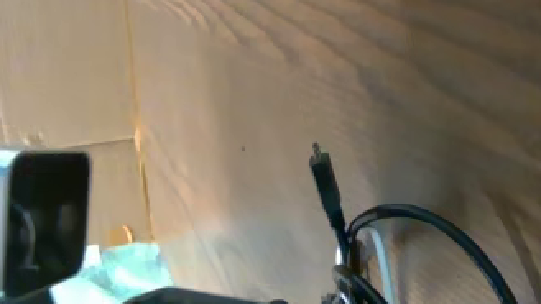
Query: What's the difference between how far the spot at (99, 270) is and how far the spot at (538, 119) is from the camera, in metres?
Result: ~0.919 m
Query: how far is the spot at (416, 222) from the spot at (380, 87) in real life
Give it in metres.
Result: ~0.056 m
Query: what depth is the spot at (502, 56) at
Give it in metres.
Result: ~0.153 m
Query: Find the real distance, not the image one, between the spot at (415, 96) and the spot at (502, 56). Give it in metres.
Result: ~0.045 m
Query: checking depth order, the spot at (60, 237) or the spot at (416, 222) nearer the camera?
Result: the spot at (60, 237)
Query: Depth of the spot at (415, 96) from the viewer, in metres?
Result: ~0.195 m
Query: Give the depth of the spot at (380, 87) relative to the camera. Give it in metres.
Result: ~0.217 m
